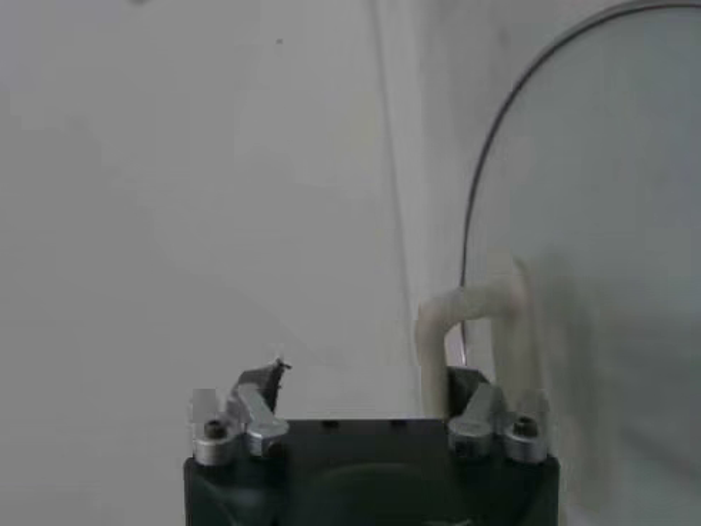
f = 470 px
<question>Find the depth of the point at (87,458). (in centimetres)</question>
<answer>About 50.5 cm.</answer>
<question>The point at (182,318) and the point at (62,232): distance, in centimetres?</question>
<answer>approx 16.5 cm</answer>
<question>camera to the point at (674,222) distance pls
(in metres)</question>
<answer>Roughly 0.159 m from the viewpoint.</answer>
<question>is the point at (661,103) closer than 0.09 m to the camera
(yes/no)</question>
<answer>No.</answer>
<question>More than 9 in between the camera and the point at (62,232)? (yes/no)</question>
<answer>Yes.</answer>
